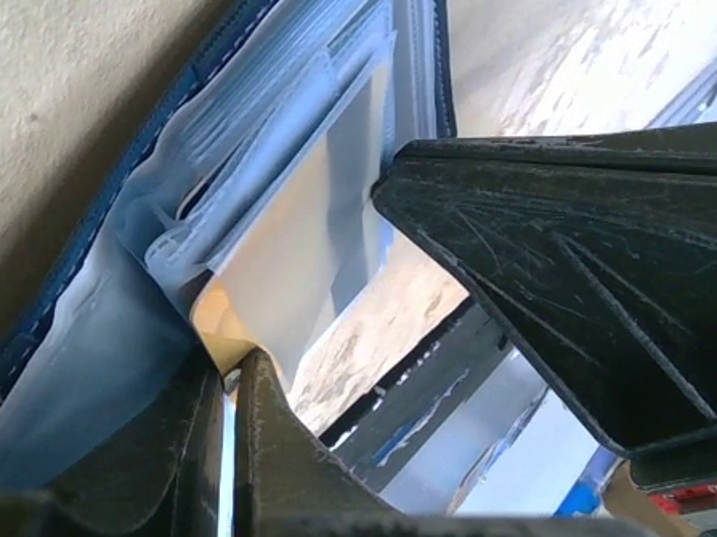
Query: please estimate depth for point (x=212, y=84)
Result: 0.100 meters
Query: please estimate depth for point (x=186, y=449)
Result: 0.088 meters
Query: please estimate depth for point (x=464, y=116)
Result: 0.213 meters
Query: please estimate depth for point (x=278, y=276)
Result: 0.135 meters
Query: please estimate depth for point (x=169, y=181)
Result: 0.100 meters
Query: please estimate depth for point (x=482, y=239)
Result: 0.148 meters
